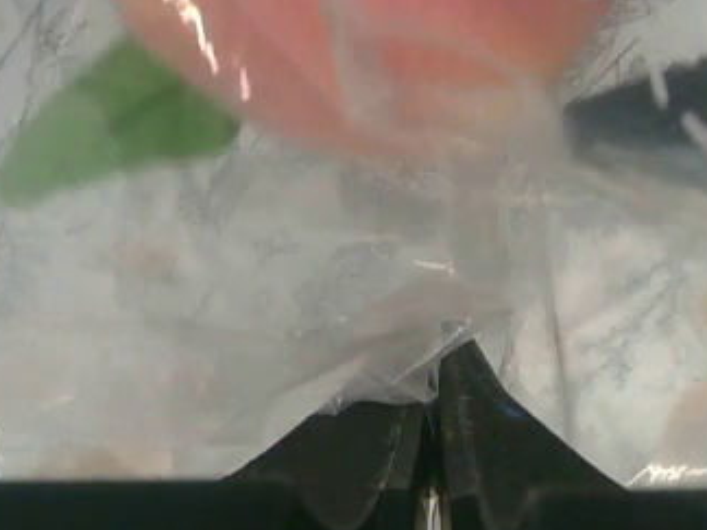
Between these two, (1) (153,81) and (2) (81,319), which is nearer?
(1) (153,81)

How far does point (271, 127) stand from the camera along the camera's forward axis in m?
0.202

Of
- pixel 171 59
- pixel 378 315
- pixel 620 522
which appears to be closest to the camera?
pixel 620 522

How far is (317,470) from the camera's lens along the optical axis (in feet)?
0.275

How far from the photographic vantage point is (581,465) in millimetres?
81

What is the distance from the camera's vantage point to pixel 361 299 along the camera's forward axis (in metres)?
0.219

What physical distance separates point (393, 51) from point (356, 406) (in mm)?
112

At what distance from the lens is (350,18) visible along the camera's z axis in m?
0.188

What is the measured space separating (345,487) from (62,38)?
14.3 centimetres

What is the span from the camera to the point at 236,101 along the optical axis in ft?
0.650

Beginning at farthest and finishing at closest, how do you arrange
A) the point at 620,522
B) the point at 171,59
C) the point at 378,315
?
the point at 378,315 → the point at 171,59 → the point at 620,522

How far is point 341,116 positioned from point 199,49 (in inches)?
1.37

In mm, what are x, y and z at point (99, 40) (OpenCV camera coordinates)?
(-55, -49, 189)

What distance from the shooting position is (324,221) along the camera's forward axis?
0.703 feet

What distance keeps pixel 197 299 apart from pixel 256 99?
0.060 meters

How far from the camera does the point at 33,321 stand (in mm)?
225

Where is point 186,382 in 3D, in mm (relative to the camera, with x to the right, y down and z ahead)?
(-46, 33, 245)

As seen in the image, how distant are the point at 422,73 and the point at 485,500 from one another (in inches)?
5.45

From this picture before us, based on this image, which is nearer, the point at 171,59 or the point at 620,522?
the point at 620,522

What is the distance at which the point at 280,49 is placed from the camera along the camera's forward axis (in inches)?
7.51

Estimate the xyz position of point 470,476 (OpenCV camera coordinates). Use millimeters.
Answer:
(11, 20, 81)
